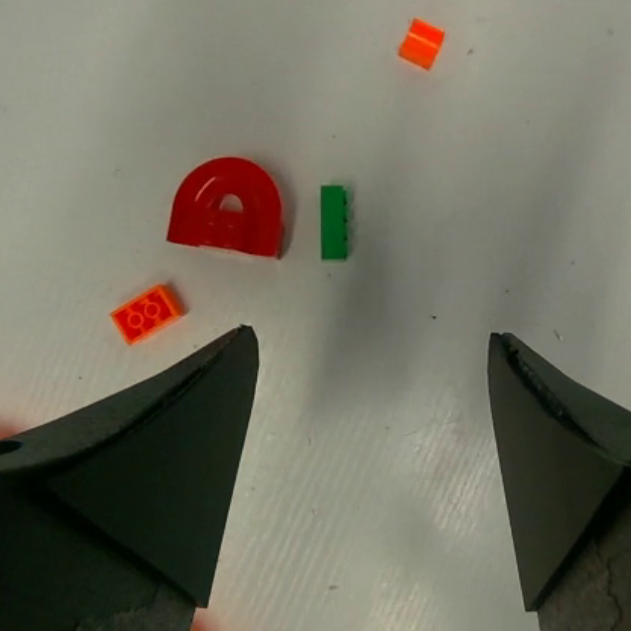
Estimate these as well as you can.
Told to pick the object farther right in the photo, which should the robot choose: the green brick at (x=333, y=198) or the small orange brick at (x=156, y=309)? the green brick
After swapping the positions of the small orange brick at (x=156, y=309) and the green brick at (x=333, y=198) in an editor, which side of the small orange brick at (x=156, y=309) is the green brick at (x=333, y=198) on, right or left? left
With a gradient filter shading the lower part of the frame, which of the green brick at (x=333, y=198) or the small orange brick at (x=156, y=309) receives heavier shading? the small orange brick
